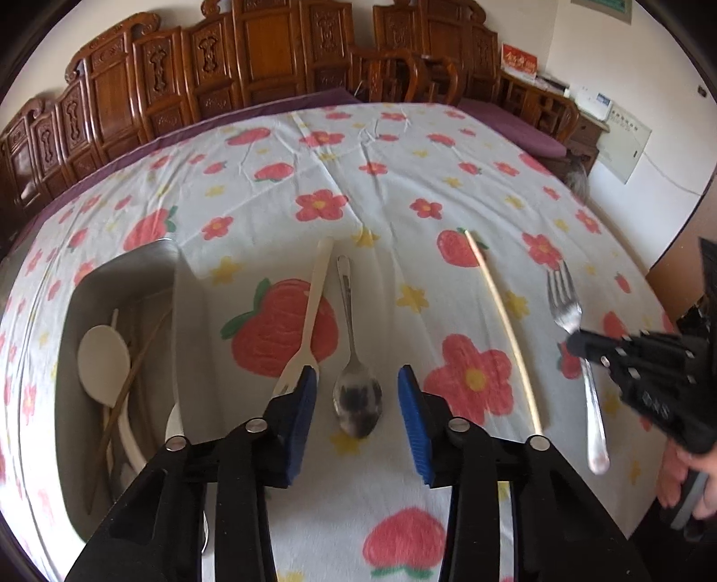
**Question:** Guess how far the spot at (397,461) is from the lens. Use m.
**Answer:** Roughly 0.143 m.

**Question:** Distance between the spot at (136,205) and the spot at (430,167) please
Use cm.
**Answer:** Around 41.9 cm.

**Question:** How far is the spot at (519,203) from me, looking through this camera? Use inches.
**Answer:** It's about 11.6 in away.

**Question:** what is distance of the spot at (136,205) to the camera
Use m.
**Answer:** Roughly 0.282 m.

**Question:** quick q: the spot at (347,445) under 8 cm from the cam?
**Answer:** nope

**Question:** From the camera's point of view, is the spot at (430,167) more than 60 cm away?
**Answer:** nope

